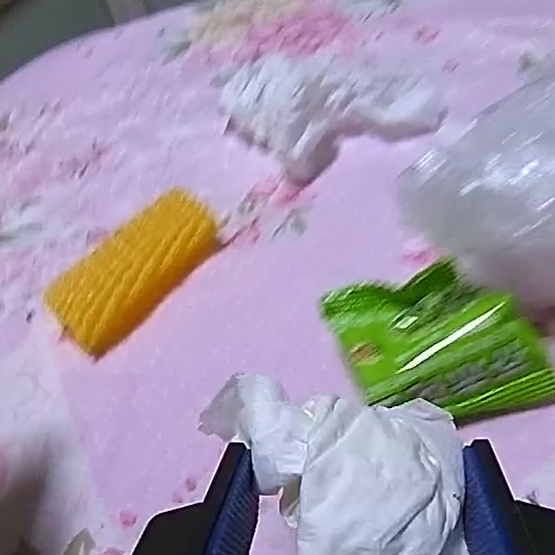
If a photographer sorted just the crumpled white tissue wad and the green snack wrapper into near and far layers, would the crumpled white tissue wad go in the foreground or the background?
the foreground
With y measured downward from the top of the image, whose center has the higher y number, the green snack wrapper or the crumpled white tissue wad?
the crumpled white tissue wad
If the robot grabbed at the view's centre and missed the crumpled white tissue wad, on which side of the crumpled white tissue wad did that attempt land, right or left?
left
For a narrow frame that holds only half the photo, right or left, which half should go in so the crumpled white tissue wad is excluded?
left
